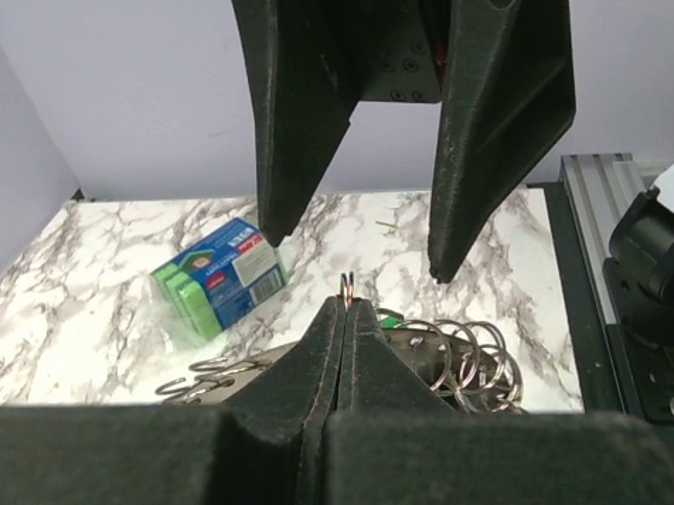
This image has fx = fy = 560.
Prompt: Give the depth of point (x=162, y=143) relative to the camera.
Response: ~84 cm

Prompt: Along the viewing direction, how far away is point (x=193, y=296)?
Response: ~57 cm

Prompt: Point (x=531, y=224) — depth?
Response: ~66 cm

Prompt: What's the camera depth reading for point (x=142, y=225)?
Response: ~80 cm

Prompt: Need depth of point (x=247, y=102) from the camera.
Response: ~77 cm

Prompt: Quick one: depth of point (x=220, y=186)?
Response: ~87 cm

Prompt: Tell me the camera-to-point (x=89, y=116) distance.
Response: ~82 cm

